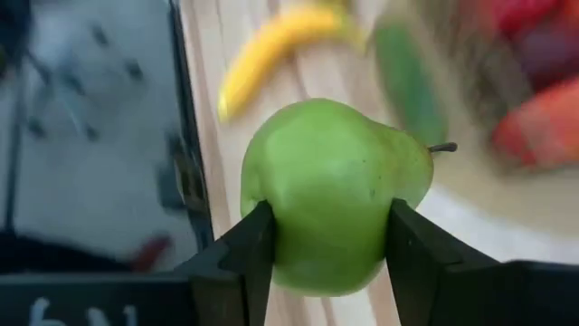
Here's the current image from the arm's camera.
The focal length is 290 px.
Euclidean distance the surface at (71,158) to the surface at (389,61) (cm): 167.5
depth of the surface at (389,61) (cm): 29.7
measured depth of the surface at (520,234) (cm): 25.6
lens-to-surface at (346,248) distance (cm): 9.8
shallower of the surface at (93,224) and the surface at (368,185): surface at (368,185)
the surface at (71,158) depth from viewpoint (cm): 145.9
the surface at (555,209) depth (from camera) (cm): 25.5
